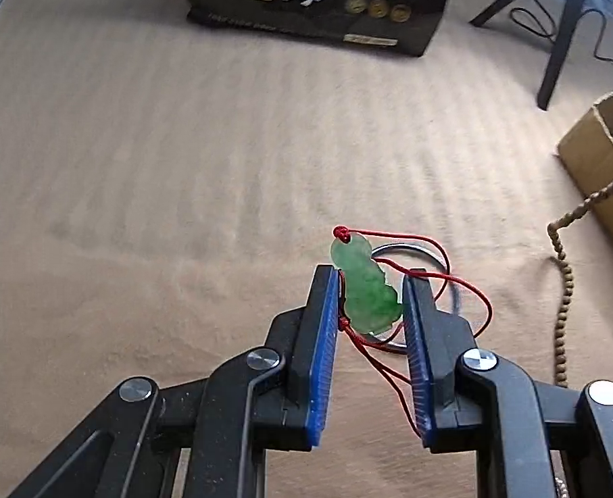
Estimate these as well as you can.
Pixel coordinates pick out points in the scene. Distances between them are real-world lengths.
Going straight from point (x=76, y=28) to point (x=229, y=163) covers 231 millimeters.
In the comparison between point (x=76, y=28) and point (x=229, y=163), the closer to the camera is point (x=229, y=163).
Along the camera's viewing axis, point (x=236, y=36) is 330 millimeters out.
